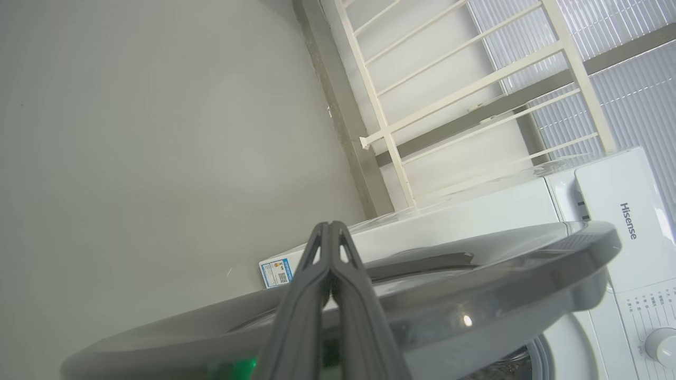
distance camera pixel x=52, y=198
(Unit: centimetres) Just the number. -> 40
